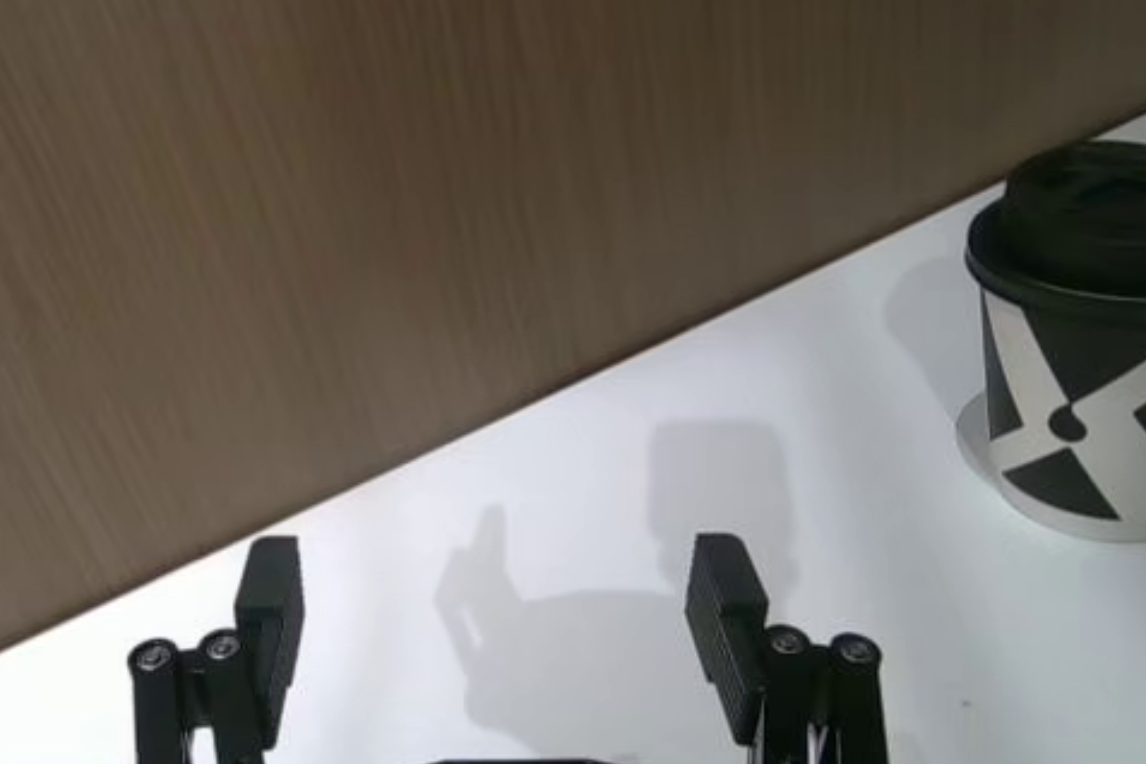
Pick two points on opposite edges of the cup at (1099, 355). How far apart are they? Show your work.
Actual size ≈ 12.3 cm
Edges: (1099, 142), (1099, 539)
Size in pixels = 539 - 142 = 397 px
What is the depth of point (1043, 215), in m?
0.26
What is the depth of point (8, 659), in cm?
33.3
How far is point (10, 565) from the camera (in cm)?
35.6
